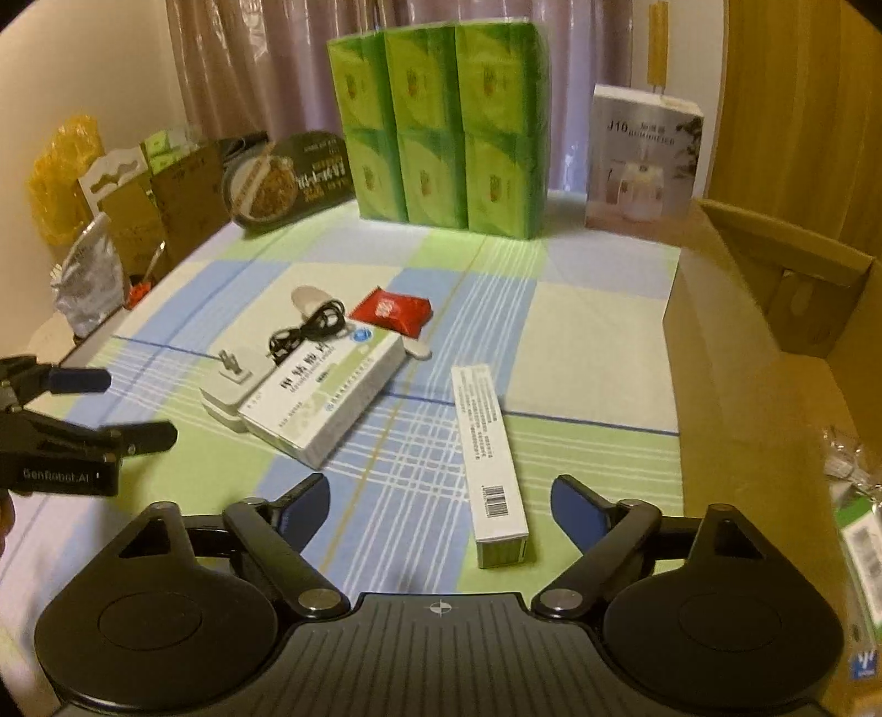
**Question:** On the image's horizontal axis, does the red candy packet near (405, 315) fall left or right of the cardboard box near (754, 407)?
**Answer:** left

**Question:** Toward the white box near (494, 494): must the cardboard box near (754, 407) shift left or right in the frame?
**Answer:** left

**Question:** Should the red candy packet near (405, 315) go down or up in the frame in order to reach the white box near (494, 494)?
**Answer:** down

**Question:** The gripper's maximum opening is 4 cm. Is the white box near (494, 494) narrow enough to go between the fingers? Reply YES or NO.
**Answer:** YES

**Question:** Is the white box near (494, 494) positioned nearer to the camera than the red candy packet near (405, 315), or farther away from it? Answer with closer or farther.
**Answer:** closer

**Question:** Relative to the red candy packet near (405, 315), is the cardboard box near (754, 407) closer to or farther from the camera?
**Answer:** closer

